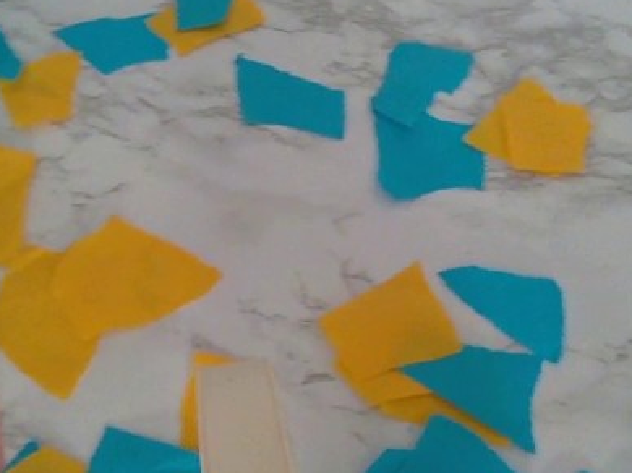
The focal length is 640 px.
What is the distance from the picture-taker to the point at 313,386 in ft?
0.97

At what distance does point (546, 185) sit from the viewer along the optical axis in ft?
1.19

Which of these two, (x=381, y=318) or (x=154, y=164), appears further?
(x=154, y=164)

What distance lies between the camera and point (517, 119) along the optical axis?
384mm

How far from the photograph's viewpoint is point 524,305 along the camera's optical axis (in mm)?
326

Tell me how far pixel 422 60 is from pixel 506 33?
61 millimetres

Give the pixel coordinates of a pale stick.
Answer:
[243, 415]

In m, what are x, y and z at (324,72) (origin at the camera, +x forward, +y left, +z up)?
(0.391, -0.005, 0.099)

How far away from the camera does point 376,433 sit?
0.29 meters

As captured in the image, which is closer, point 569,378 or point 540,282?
point 569,378

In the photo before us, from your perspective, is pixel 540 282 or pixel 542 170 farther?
pixel 542 170

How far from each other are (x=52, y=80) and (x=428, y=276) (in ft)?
0.81

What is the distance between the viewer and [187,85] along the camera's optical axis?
1.243ft

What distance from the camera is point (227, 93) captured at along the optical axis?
378 millimetres

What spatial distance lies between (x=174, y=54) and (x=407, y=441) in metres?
0.26

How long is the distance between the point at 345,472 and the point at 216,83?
23.2cm

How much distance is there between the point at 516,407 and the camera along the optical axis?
29.8 cm

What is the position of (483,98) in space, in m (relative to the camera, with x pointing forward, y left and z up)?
(0.390, -0.099, 0.082)
